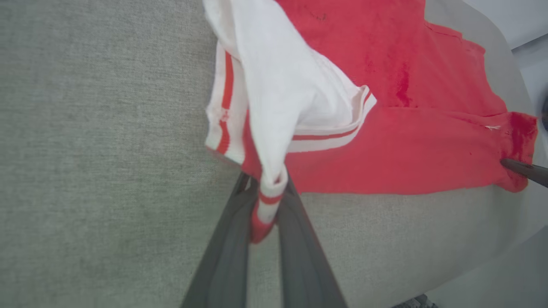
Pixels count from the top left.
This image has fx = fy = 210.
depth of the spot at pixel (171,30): 149 mm.
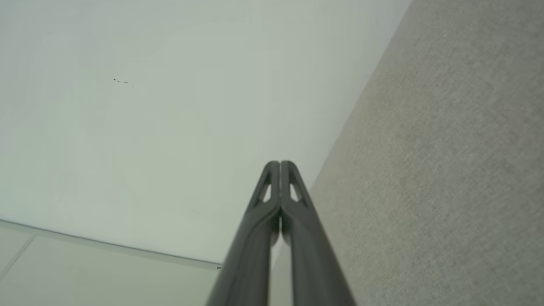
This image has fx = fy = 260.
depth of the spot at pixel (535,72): 140 mm.
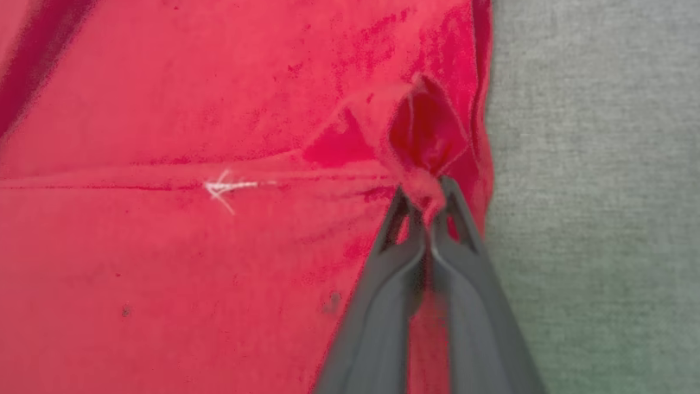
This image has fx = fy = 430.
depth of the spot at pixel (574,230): 114 mm.
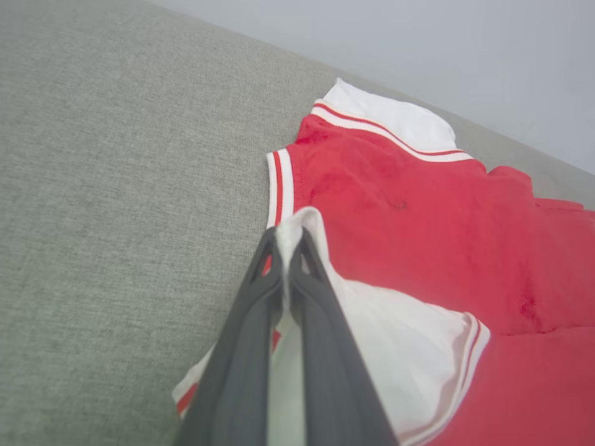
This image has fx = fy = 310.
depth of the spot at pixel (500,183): 260 mm.
